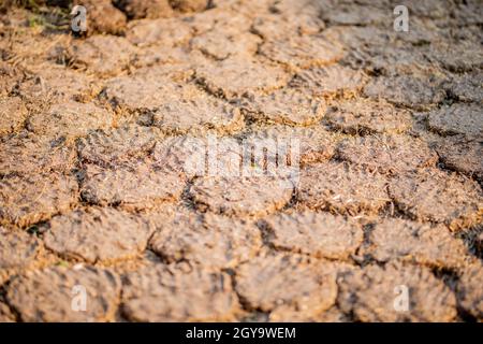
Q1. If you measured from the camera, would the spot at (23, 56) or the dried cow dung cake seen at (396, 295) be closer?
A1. the dried cow dung cake seen at (396, 295)

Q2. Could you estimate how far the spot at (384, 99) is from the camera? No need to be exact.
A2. 2.0 m

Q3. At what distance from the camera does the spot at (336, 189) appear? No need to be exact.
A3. 1.7 m

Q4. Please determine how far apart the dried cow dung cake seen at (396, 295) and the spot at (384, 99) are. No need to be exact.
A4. 0.7 m

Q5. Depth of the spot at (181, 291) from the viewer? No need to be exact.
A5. 1.5 m

